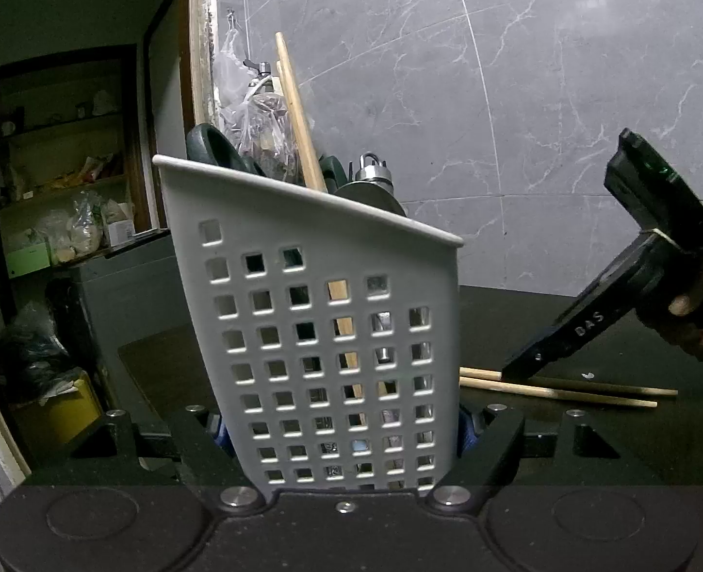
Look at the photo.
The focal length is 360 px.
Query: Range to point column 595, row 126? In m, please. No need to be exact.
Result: Point column 595, row 126 appears at a camera distance of 0.37 metres.
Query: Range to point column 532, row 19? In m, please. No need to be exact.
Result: Point column 532, row 19 appears at a camera distance of 0.37 metres.
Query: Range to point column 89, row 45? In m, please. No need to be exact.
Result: Point column 89, row 45 appears at a camera distance of 1.31 metres.
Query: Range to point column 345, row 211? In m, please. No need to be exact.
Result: Point column 345, row 211 appears at a camera distance of 0.08 metres.
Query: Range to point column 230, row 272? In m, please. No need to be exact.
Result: Point column 230, row 272 appears at a camera distance of 0.09 metres.
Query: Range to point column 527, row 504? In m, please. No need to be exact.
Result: Point column 527, row 504 appears at a camera distance of 0.05 metres.
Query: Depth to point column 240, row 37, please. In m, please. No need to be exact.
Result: The estimated depth of point column 240, row 37 from the camera is 0.78 metres.
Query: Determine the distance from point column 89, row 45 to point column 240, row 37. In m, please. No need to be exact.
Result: The real-world distance between point column 89, row 45 and point column 240, row 37 is approximately 1.48 metres.
